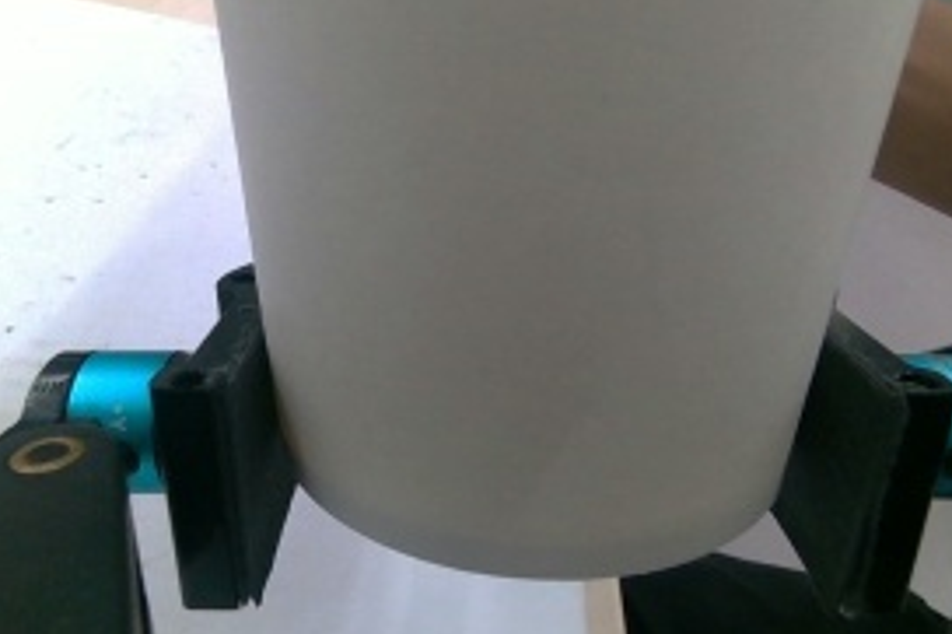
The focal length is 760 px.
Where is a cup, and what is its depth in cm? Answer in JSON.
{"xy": [547, 201], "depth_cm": 5.8}
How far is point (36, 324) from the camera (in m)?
0.265
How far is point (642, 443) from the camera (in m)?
0.068
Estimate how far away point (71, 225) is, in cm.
31.1
